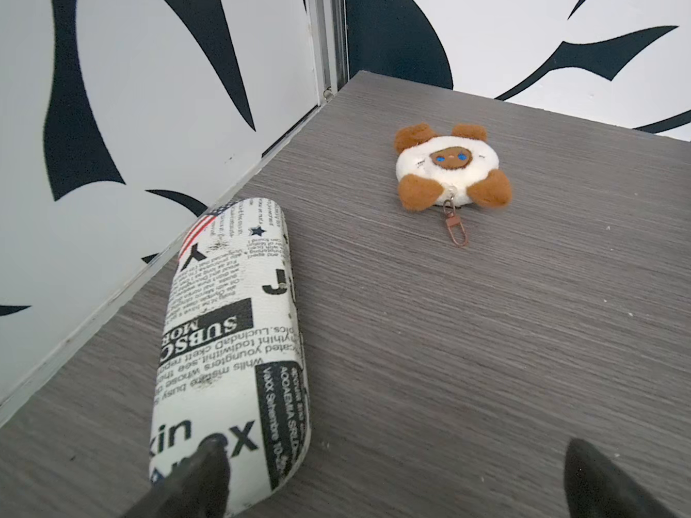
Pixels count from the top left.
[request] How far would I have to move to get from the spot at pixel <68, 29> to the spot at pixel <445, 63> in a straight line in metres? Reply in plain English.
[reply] From the spot at pixel <68, 29> to the spot at pixel <445, 63> it is 0.346 metres.
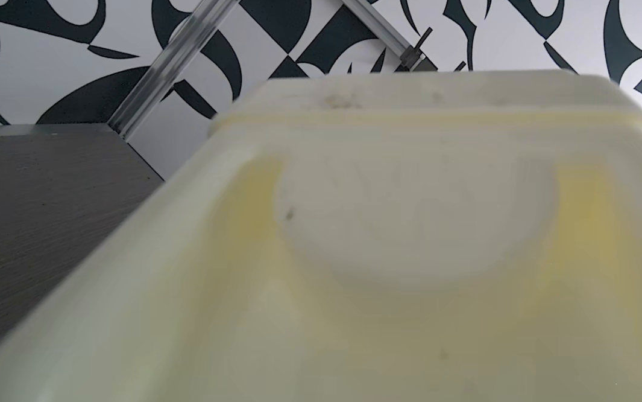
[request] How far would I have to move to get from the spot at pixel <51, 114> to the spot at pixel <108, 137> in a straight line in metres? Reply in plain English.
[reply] From the spot at pixel <51, 114> to the spot at pixel <108, 137> it is 0.085 metres.
